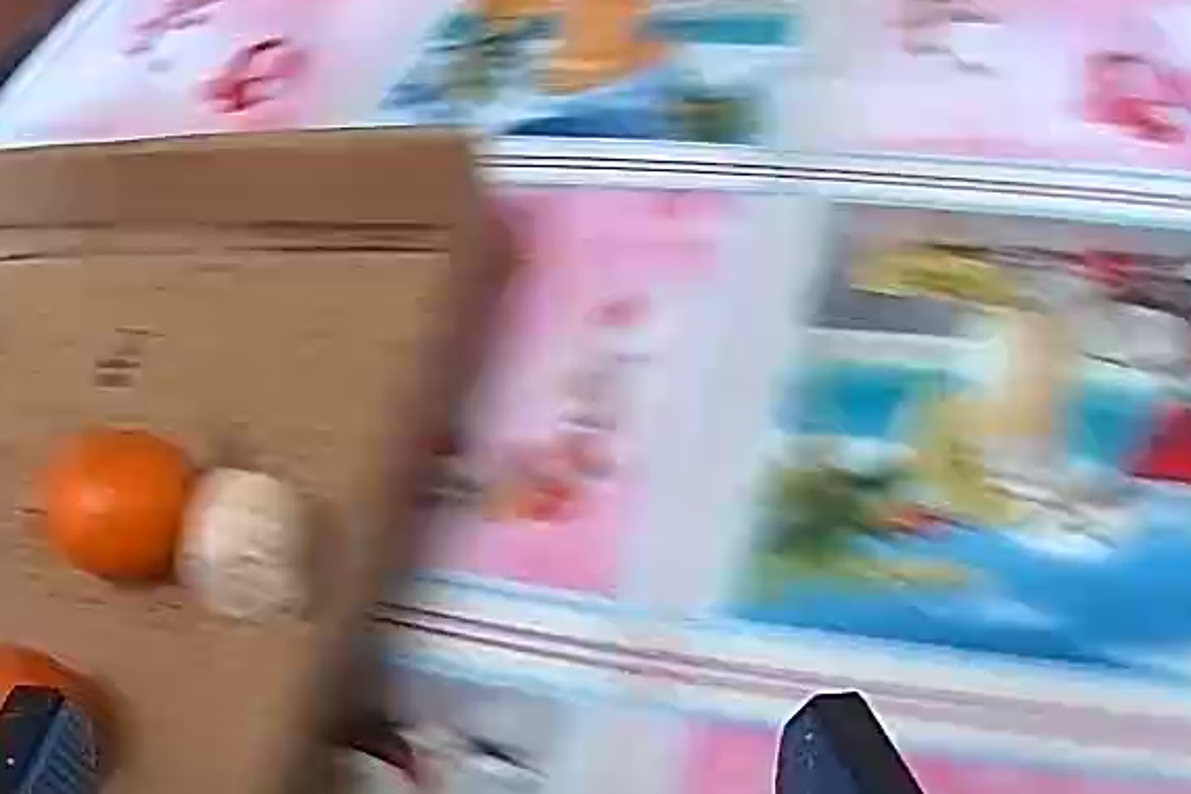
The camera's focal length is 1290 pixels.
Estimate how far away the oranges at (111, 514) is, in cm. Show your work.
True size ≈ 3.3 cm
Opposite edges: (96, 575), (134, 429)
Apparent size = √((134 − 96)² + (575 − 429)²) = 151 px
Distance from the camera = focal length × true size / apparent size = 1290 × 3.3 / 151 = 28.2 cm
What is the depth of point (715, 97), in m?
0.36
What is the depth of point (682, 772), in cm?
22.2
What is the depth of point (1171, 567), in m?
0.22
